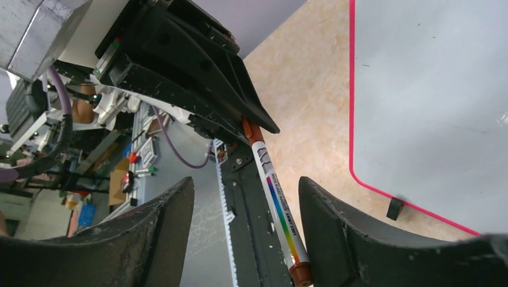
* **the marker located at column 290, row 239 left-right offset:** 0.021 m to the right
